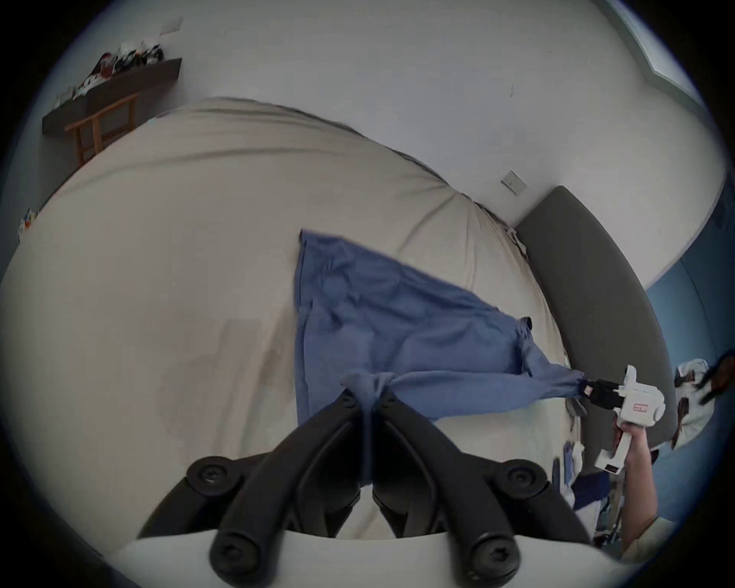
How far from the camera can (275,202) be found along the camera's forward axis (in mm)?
389

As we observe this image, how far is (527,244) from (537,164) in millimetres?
502

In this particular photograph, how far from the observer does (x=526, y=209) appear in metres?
1.116

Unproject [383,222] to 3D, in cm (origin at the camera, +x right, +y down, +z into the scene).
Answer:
(3.9, -17.5, 51.2)

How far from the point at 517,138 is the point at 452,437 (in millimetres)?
1329

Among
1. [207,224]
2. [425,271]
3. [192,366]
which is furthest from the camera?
[425,271]

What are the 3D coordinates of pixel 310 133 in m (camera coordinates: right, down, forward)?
(-0.219, -0.614, 0.665)

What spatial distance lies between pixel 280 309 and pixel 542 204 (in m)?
1.529

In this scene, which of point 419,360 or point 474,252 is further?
point 474,252

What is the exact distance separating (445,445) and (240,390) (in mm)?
235

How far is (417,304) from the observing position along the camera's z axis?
38.7 cm

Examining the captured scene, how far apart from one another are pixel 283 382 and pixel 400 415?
20.2 cm

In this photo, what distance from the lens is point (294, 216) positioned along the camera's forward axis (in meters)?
0.391

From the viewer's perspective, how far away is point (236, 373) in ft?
0.708

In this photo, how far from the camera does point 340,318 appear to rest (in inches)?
11.79

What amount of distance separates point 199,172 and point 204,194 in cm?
9.4

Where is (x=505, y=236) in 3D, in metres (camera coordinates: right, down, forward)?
(0.797, -0.336, 1.069)

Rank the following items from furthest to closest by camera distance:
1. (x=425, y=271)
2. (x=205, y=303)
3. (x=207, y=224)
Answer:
(x=425, y=271) → (x=207, y=224) → (x=205, y=303)

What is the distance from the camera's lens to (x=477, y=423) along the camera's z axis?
0.323m

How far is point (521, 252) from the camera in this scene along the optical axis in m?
1.073

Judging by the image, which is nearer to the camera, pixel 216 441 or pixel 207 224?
pixel 216 441

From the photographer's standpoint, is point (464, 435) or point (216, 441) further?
point (464, 435)

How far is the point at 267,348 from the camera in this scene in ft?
0.820
